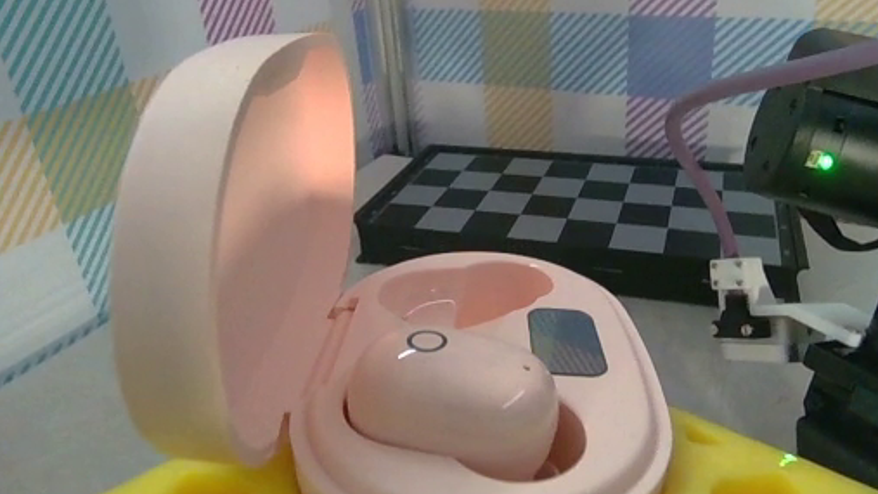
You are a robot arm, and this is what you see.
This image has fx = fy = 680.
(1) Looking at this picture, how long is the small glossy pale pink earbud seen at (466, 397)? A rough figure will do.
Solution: 0.02 m
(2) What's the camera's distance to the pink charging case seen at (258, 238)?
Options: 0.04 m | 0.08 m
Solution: 0.08 m
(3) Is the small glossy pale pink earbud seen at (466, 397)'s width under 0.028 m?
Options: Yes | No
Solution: Yes
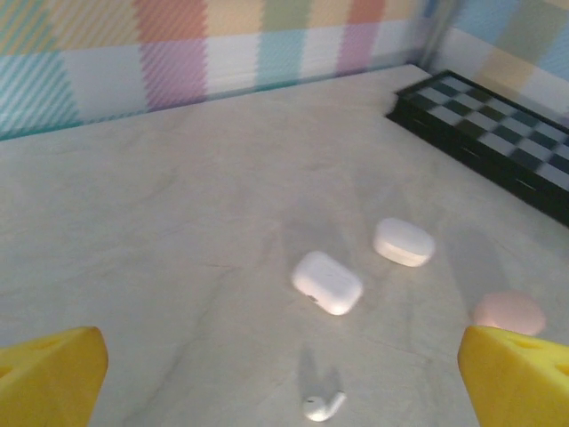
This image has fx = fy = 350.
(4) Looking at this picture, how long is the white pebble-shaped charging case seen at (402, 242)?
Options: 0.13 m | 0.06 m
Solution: 0.06 m
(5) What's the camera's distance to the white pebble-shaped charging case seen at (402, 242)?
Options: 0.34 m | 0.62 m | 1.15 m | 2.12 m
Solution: 0.34 m
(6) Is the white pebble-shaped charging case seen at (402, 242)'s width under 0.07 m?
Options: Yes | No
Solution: Yes
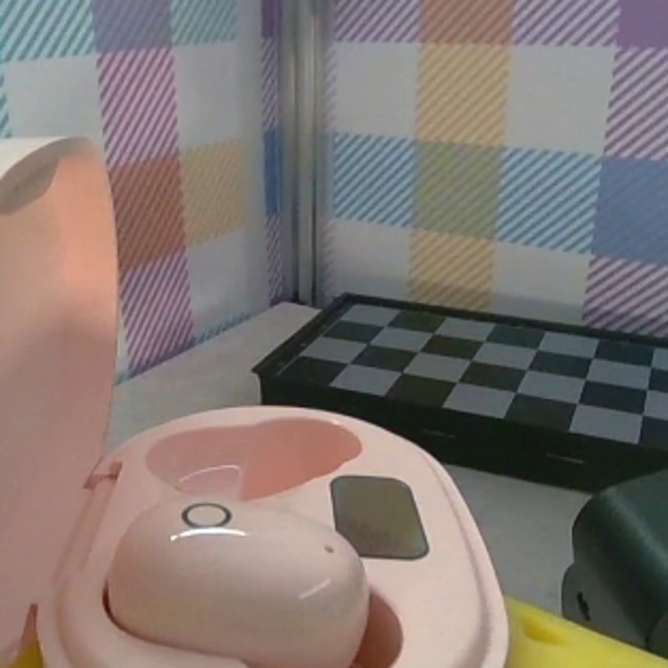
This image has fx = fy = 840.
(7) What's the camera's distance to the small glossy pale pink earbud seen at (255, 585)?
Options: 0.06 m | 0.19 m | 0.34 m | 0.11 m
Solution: 0.06 m
